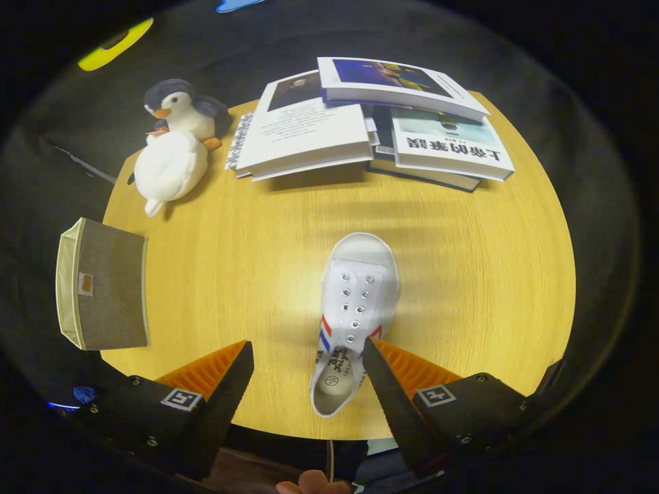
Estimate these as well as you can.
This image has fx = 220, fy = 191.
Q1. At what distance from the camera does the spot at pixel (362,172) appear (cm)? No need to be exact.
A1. Approx. 32cm

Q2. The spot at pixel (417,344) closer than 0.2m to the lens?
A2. No

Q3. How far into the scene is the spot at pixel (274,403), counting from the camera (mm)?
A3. Approx. 255mm

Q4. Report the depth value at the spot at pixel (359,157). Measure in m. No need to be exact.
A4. Approx. 0.24m

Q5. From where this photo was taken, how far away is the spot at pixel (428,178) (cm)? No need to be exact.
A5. Approx. 29cm

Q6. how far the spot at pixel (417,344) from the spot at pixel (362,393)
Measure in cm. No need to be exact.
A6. Approx. 11cm

